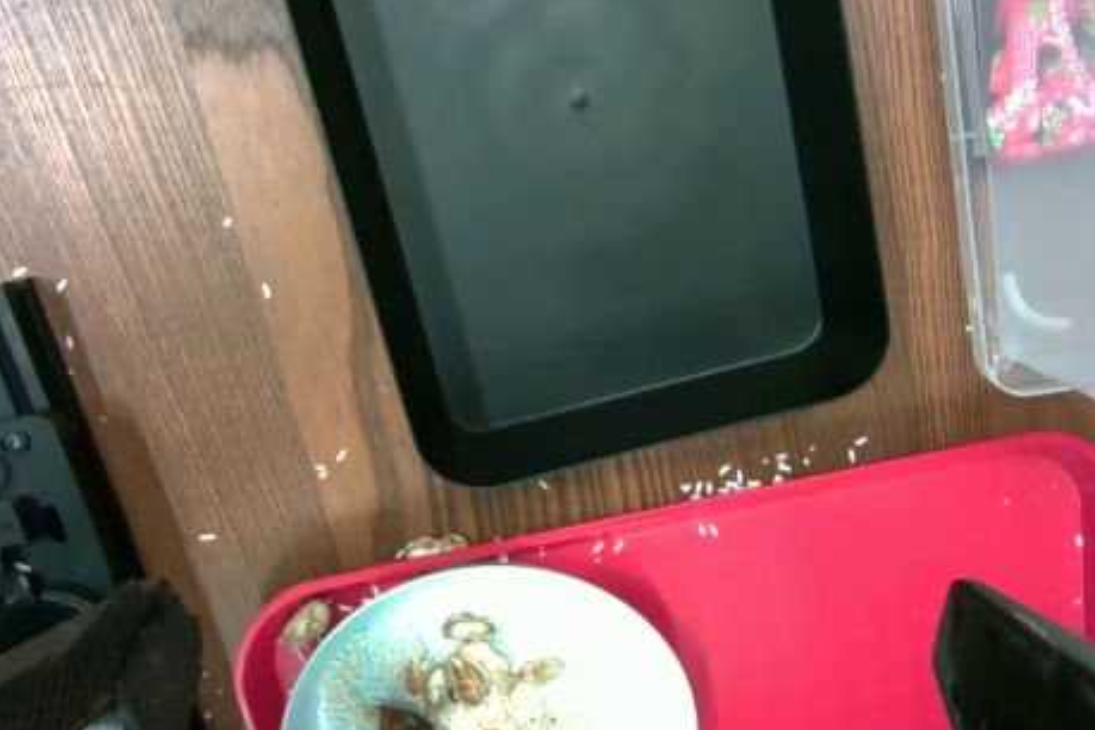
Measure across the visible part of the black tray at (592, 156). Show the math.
Real span ≈ 21.0 cm
Edge pixels: (347, 206), (858, 125)
Span in the image = √((858 - 347)² + (206 - 125)²) = 517 px
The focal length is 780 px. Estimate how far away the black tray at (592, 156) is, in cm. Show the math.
Depth = focal length · real span / span in the image = 780 · 21.0 / 517 = 31.7 cm
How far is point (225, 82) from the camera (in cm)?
30.0
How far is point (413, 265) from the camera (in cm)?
31.8
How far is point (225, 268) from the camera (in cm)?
31.4
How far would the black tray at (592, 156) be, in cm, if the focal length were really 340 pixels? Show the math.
Depth = focal length · real span / span in the image = 340 · 21.0 / 517 = 13.8 cm
